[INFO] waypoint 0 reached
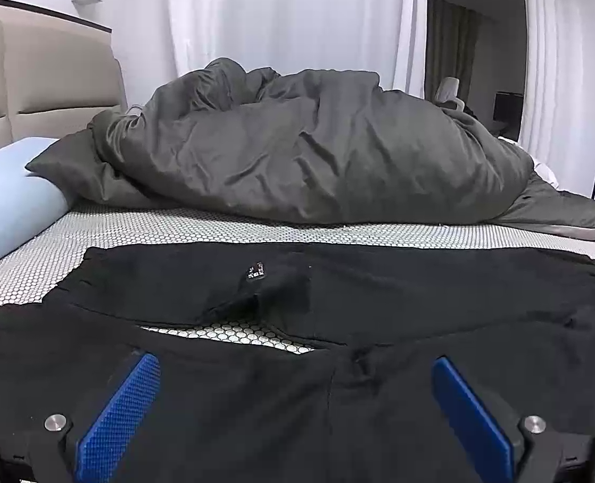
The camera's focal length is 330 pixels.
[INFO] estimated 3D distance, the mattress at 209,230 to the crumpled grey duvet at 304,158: 24.4 centimetres
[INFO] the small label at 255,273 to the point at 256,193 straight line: 30.5 centimetres
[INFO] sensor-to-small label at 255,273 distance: 39.9 centimetres
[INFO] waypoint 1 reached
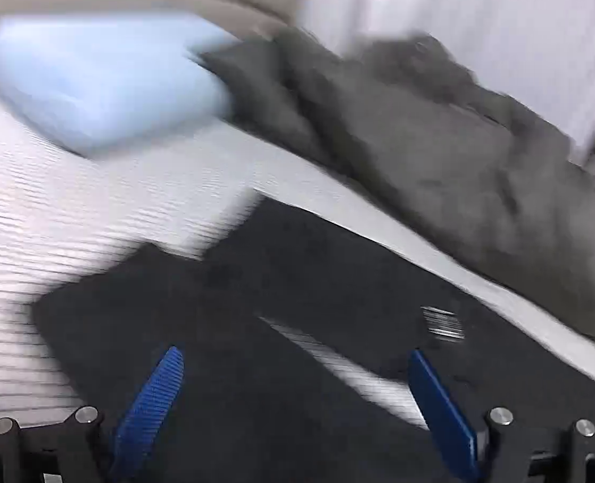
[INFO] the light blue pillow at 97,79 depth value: 38.3 centimetres
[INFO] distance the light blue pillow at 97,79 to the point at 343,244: 43.6 centimetres
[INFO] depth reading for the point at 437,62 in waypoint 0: 345.0 centimetres
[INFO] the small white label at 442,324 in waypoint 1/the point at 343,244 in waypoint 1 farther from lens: the point at 343,244 in waypoint 1
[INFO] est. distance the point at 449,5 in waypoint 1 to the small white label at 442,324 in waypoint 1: 209.4 centimetres
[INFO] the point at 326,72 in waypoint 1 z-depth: 62.7 centimetres
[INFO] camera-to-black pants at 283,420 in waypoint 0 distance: 20.7 centimetres
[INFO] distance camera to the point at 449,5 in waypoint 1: 149.1 centimetres
